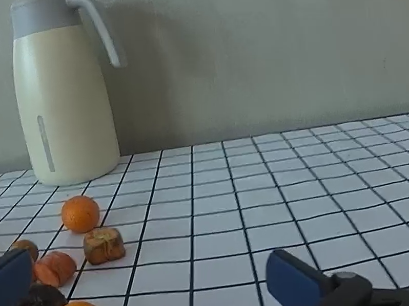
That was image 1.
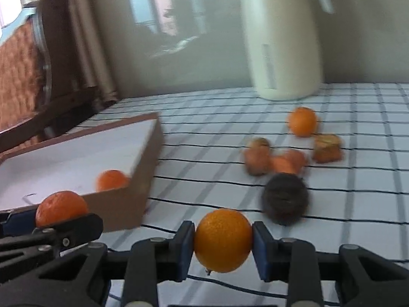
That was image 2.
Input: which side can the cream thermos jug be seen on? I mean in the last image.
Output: right
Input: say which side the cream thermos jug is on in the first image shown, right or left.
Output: left
